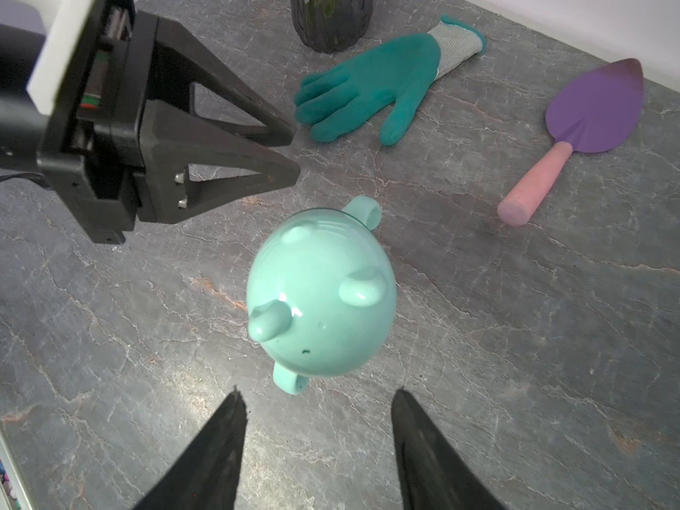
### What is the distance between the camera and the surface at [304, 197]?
Looks like 31.6 centimeters.

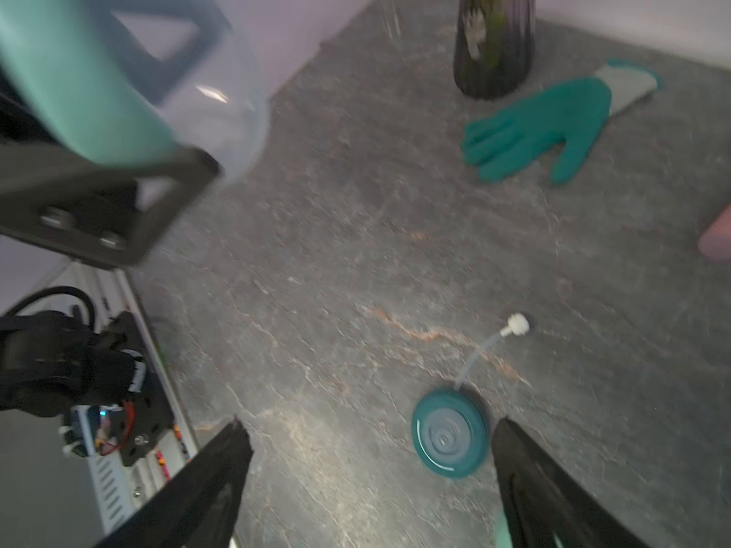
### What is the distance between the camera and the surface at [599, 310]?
Looks like 29.0 centimeters.

